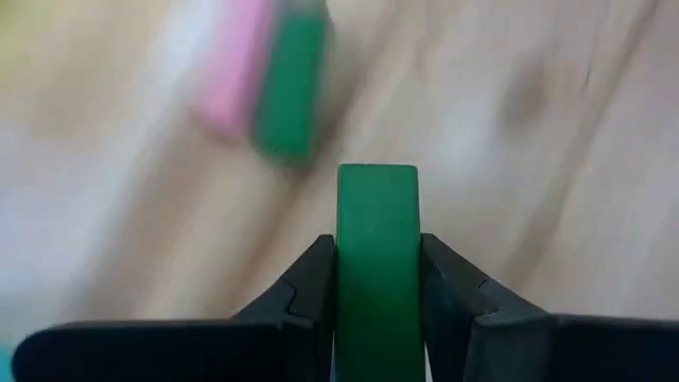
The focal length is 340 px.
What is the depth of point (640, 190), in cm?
13.5
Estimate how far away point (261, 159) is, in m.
0.168
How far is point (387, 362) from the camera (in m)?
0.085
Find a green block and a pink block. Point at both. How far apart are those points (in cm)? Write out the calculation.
Green block: pixel (286, 110), depth ≈ 15.4 cm
Pink block: pixel (239, 56), depth ≈ 16.2 cm
Gap across the image ≈ 3.7 cm
Depth gap = 16.2 - 15.4 = 0.8 cm
Distance = √(gap across the image² + depth gap²) = √(3.7² + 0.8²) = 3.8 cm
